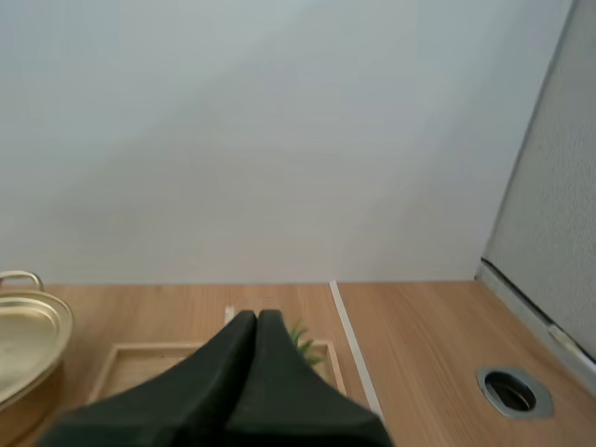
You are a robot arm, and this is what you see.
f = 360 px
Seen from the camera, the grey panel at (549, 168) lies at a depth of 19.7 in.
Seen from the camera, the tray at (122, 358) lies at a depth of 16.4 in.
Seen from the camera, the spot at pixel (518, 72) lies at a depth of 19.0 in.
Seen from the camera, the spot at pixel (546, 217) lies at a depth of 20.1 in.
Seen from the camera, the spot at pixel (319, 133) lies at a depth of 19.0 in.
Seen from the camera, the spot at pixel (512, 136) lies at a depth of 20.6 in.
